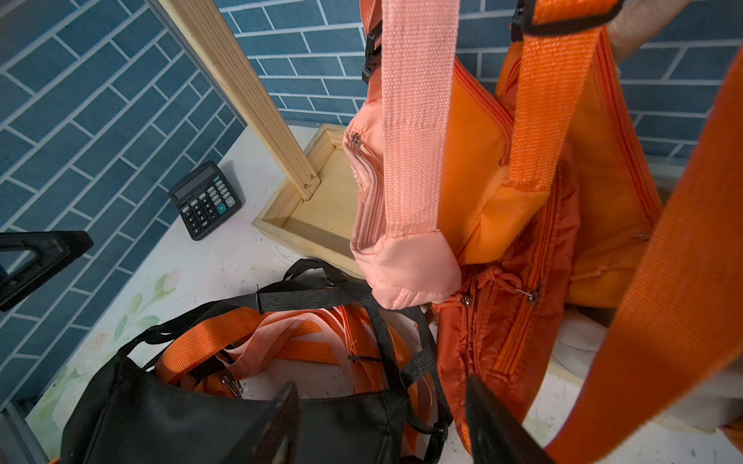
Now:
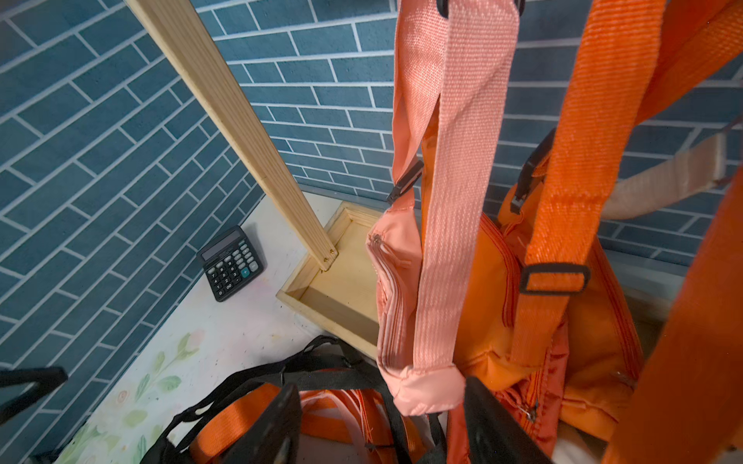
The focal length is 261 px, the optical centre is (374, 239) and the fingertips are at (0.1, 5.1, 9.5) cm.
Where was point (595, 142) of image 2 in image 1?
out of view
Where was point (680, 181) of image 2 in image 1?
out of view
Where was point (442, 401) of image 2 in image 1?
[429, 288]
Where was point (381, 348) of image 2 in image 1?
[356, 235]
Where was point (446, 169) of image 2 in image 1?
out of view
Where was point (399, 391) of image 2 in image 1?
[376, 275]
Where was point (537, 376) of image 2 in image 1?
[541, 254]
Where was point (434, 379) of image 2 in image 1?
[415, 248]
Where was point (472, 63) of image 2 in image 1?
out of view
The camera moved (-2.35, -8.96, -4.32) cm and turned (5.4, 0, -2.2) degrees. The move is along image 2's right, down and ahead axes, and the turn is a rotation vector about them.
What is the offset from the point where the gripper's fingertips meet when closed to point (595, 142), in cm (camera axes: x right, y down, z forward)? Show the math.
Same point in image 1: out of view, so can't triangulate
Estimated depth ≈ 10.7 cm
Right of the camera ≈ 9.1 cm
Down from the camera ≈ -3.7 cm
Offset = (right, down, depth) - fingertips = (9.1, -3.7, 10.7) - (0.1, 5.1, 9.5) = (9.0, -8.8, 1.2) cm
If I closed now, would that point be between the fingertips? no
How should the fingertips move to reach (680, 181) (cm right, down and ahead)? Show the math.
Same point in image 1: out of view, so can't triangulate
Estimated depth ≈ 18.2 cm
Right of the camera ≈ 21.4 cm
Down from the camera ≈ -3.9 cm
Offset = (right, down, depth) - fingertips = (21.4, -3.9, 18.2) - (0.1, 5.1, 9.5) = (21.3, -9.0, 8.7) cm
If I closed now, would that point be between the fingertips? no
